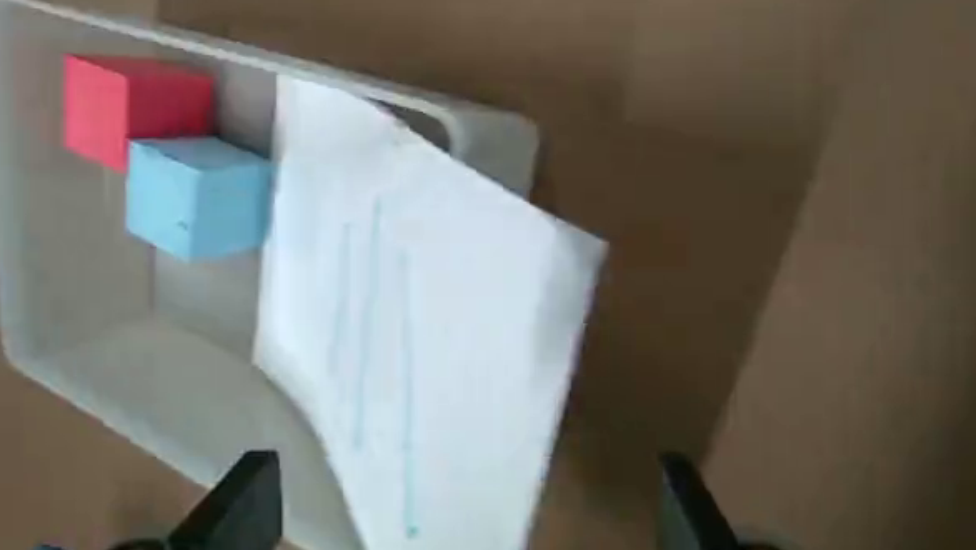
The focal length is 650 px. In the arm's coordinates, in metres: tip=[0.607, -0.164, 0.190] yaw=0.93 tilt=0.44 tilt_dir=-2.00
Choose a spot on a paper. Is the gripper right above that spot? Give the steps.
Paper: pixel (420, 394)
Spot straight below the gripper: (547, 386)
Error right in the image ≈ -0.073 m
Error up in the image ≈ -0.034 m
Image right, in the arm's axes = (cos(yaw), sin(yaw)) = (cos(0.93), sin(0.93)) = (0.598, 0.802)
Image up, in the arm's axes = (-sin(yaw), cos(yaw)) = (-0.802, 0.598)
Move = error right × image right + error up × image up = -0.073 × (0.598, 0.802) + (-0.034) × (-0.802, 0.598) = (-0.016, -0.079) m
Goal = tip + move = (0.607, -0.164) + (-0.016, -0.079) = (0.591, -0.243) m
Distance to move = √((-0.016)² + (-0.079)²) = 0.081 m
Lined up (within 0.02 m)? 0.081 ≥ 0.02, so no
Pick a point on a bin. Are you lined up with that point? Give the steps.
Bin: pixel (72, 344)
Spot straight below the gripper: (547, 386)
Error right in the image ≈ -0.399 m
Error up in the image ≈ -0.079 m (measured parallel to the ground, though from here the point appears above the landing spot)
Image right, in the arm's axes = (cos(yaw), sin(yaw)) = (cos(0.93), sin(0.93)) = (0.598, 0.802)
Image up, in the arm's axes = (-sin(yaw), cos(yaw)) = (-0.802, 0.598)
Move = error right × image right + error up × image up = -0.399 × (0.598, 0.802) + (-0.079) × (-0.802, 0.598) = (-0.175, -0.367) m
Goal = tip + move = (0.607, -0.164) + (-0.175, -0.367) = (0.432, -0.531) m
Distance to move = √((-0.175)² + (-0.367)²) = 0.407 m
Lined up (within 0.02 m)? 0.407 ≥ 0.02, so no
